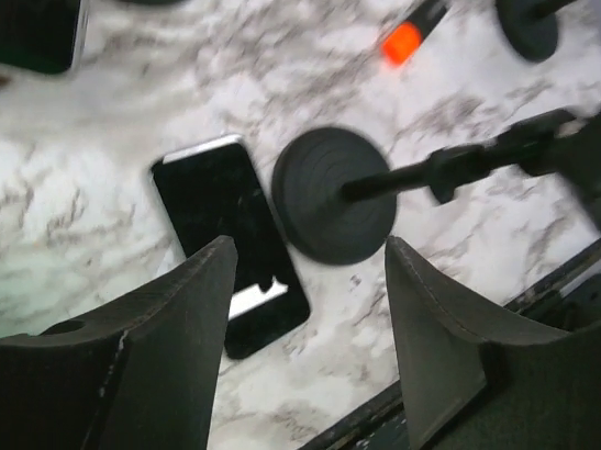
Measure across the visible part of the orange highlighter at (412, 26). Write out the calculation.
True size ≈ 2.5 cm
Endpoints: (405, 19), (424, 38)
Size in the image = √((424 − 405)² + (38 − 19)²) = 27 px
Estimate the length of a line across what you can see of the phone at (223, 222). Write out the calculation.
True size ≈ 14.6 cm
Endpoints: (192, 147), (274, 340)
Size in the image = √((274 − 192)² + (340 − 147)²) = 210 px
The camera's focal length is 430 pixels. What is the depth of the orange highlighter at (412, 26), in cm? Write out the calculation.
Depth = focal length × true size / size in the image = 430 × 2.5 / 27 = 39.8 cm
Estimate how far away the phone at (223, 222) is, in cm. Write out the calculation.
Depth = focal length × true size / size in the image = 430 × 14.6 / 210 = 29.9 cm
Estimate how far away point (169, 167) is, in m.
0.28
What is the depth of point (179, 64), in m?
0.30
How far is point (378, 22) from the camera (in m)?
0.40
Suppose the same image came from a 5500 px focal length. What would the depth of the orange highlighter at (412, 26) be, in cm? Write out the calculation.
Depth = focal length × true size / size in the image = 5500 × 2.5 / 27 = 509.3 cm
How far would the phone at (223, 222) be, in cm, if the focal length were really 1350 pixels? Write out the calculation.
Depth = focal length × true size / size in the image = 1350 × 14.6 / 210 = 93.9 cm
